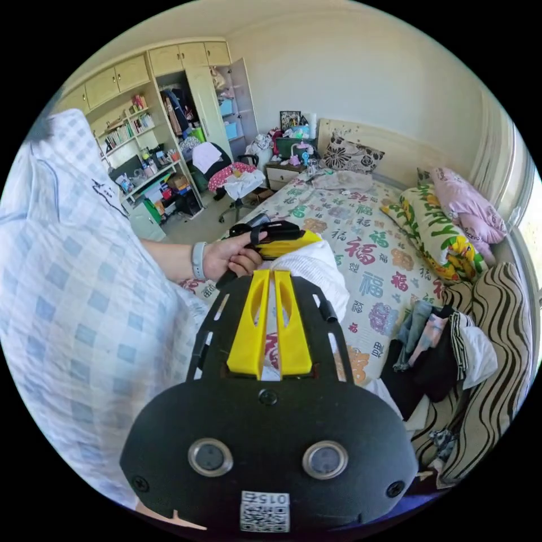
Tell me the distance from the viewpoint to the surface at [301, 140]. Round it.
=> 5ft
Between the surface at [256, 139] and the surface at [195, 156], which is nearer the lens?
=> The surface at [195, 156]
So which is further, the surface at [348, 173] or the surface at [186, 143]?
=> The surface at [186, 143]
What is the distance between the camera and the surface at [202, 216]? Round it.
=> 7ft
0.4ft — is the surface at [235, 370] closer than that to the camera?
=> Yes
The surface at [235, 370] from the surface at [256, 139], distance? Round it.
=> 8ft
